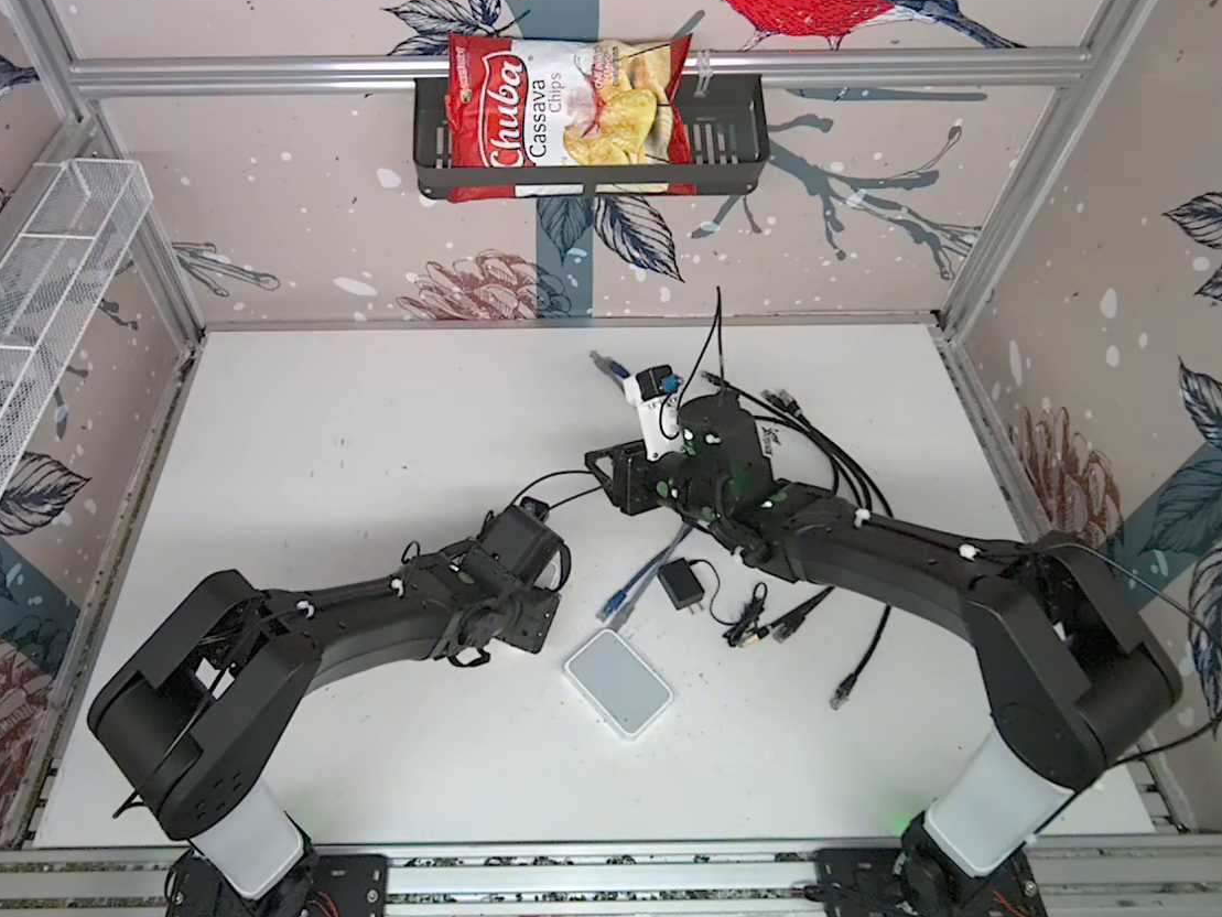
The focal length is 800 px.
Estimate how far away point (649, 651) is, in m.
0.903
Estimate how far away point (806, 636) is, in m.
0.912
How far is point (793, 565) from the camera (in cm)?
66.2
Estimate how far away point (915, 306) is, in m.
1.286
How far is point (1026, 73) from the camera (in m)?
0.967
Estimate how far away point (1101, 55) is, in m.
0.942
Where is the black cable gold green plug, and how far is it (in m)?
(772, 398), 1.142 m
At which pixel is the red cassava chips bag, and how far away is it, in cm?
(511, 99), 90.7 cm
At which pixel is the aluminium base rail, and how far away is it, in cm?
(1217, 892), 75.8 cm
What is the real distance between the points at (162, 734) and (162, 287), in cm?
89.7
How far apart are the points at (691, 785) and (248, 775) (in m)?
0.518
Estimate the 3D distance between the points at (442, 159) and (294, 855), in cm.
73.0
